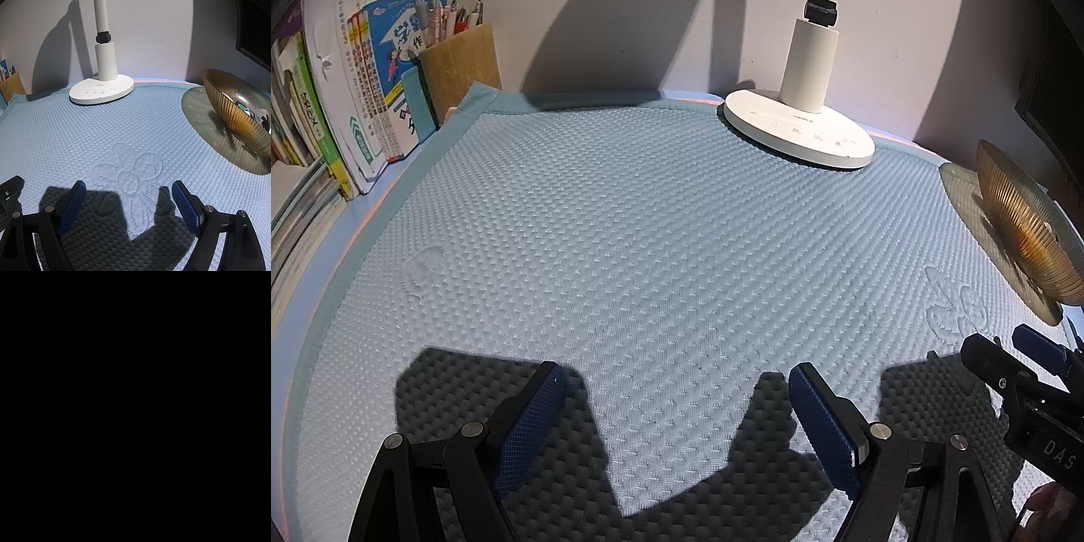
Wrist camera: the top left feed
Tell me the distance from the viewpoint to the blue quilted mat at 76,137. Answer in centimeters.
17.8 centimeters
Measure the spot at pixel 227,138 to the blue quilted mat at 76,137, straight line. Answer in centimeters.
24.5 centimeters
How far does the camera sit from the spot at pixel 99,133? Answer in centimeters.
18.3 centimeters
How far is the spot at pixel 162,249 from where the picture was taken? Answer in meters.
0.079 meters
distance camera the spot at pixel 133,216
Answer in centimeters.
10.4 centimeters
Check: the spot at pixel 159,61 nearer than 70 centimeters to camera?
Yes
